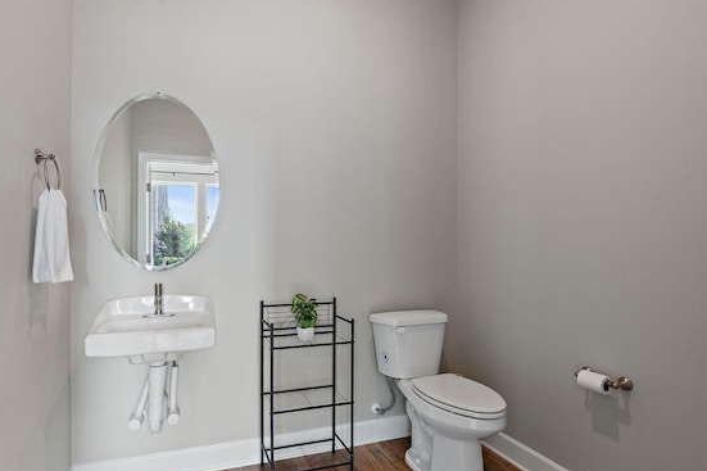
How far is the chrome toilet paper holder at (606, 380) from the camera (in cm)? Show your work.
Opposite edges: (574, 374), (632, 390)
Real size ≈ 24.6 cm
Size in pixels = sqrt((632 - 574)^2 + (390 - 374)^2) = 60 px
Focal length ≈ 390 px
Depth = focal length * real size / size in pixels = 390 * 24.6 / 60 = 159.9 cm
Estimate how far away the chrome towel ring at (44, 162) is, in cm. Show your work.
Opposite edges: (40, 149), (57, 189)
Real size ≈ 15.9 cm
Size in pixels = sqrt((57 - 40)^2 + (189 - 149)^2) = 43 px
Depth = focal length * real size / size in pixels = 390 * 15.9 / 43 = 144.2 cm
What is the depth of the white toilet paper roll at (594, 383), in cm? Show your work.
Opposite edges: (576, 376), (609, 389)
Real size ≈ 14.9 cm
Size in pixels = sqrt((609 - 576)^2 + (389 - 376)^2) = 35 px
Depth = focal length * real size / size in pixels = 390 * 14.9 / 35 = 166.0 cm
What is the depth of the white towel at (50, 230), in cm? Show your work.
Opposite edges: (52, 188), (52, 283)
Real size ≈ 33.8 cm
Size in pixels = 283 - 188 = 95 px
Depth = focal length * real size / size in pixels = 390 * 33.8 / 95 = 138.8 cm
